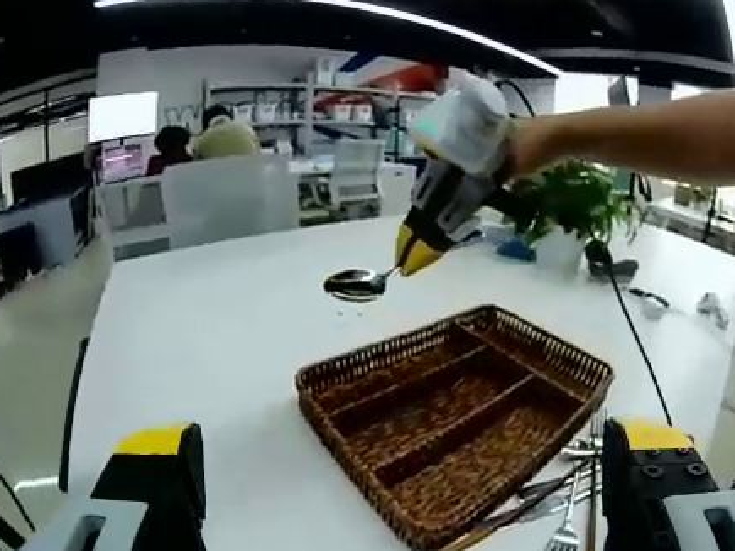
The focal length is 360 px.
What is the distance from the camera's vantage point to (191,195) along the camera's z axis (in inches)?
41.32

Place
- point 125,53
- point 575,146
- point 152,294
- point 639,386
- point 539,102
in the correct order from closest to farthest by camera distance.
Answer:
point 575,146 → point 639,386 → point 152,294 → point 125,53 → point 539,102

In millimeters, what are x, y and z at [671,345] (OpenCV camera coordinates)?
(593, 139, 501)

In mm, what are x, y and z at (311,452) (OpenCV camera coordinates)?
(-62, 191, 351)

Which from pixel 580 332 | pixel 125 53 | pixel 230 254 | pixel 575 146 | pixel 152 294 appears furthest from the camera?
pixel 125 53

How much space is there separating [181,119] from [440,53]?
4716 mm

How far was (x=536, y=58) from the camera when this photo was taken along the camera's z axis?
475.5 centimetres

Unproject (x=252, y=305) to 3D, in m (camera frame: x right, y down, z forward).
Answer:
(-0.224, 0.057, 0.671)

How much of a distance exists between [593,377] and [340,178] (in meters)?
2.936

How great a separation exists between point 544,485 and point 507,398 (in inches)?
4.66

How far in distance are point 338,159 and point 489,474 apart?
9.774ft

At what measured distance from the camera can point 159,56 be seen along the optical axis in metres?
4.364

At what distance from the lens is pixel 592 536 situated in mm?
219

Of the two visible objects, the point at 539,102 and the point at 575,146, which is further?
the point at 539,102

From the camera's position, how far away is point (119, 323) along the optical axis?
57.2cm

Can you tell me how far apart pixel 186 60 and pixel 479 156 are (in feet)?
20.904

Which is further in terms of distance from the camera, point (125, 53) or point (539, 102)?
point (539, 102)

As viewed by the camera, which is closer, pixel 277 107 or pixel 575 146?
pixel 575 146

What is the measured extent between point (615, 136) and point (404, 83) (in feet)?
21.648

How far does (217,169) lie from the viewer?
1082mm

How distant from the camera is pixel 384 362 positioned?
19.09 inches

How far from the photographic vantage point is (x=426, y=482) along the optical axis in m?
0.310

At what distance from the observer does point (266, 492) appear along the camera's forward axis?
0.968ft
